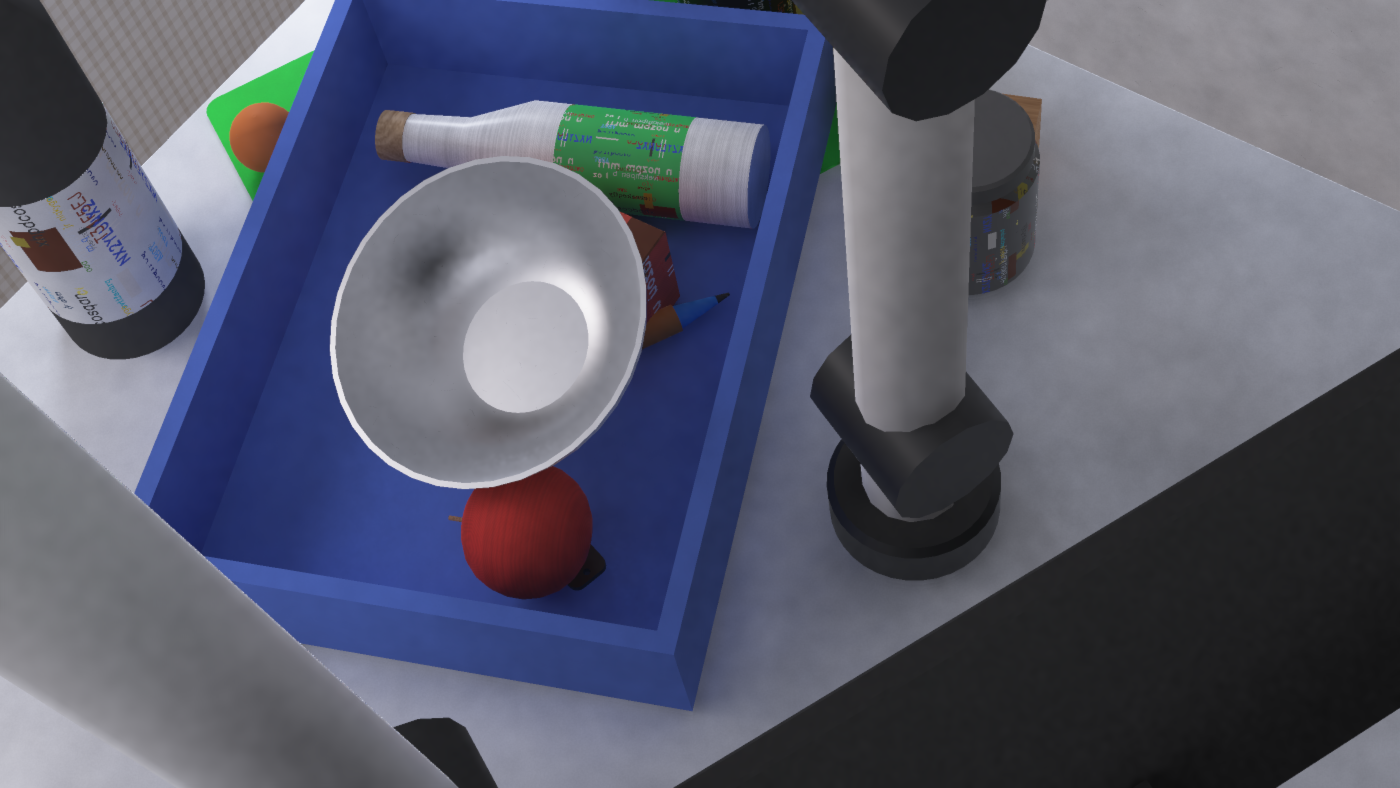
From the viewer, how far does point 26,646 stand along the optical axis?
476 millimetres

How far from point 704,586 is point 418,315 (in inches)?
8.60

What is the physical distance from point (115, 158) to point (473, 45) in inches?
9.78

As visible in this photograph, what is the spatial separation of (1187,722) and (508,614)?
398 millimetres

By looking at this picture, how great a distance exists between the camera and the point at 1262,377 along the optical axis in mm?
1042

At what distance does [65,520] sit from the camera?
45.9 cm

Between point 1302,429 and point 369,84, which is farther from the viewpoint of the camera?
point 369,84

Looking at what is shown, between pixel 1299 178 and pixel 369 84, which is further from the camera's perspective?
pixel 369 84

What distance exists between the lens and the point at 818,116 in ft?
3.65

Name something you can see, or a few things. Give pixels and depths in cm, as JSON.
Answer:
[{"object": "ball", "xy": [257, 134], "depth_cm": 115.8}]

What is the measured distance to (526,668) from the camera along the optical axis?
0.98m

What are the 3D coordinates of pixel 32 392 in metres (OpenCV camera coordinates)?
(-0.394, -0.001, 1.133)

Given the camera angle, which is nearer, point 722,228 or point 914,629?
point 914,629

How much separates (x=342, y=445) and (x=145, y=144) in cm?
69.7

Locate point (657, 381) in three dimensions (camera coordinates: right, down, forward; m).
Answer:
(-0.024, -0.007, 1.080)

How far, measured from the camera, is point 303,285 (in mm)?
1142

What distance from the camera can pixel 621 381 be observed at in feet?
3.09

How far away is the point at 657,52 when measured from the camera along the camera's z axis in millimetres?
1151
